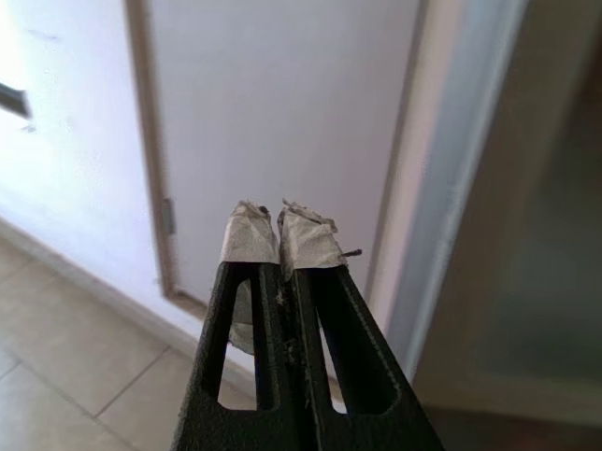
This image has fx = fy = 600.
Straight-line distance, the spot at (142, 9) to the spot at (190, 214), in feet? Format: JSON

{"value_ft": 1.4}

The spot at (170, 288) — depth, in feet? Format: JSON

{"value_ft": 4.8}

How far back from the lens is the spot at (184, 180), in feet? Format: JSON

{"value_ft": 4.0}

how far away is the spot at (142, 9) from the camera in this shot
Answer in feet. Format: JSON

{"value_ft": 3.4}

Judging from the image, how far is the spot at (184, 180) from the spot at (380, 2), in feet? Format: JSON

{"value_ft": 1.9}

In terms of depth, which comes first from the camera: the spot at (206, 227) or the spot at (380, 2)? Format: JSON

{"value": "spot at (380, 2)"}

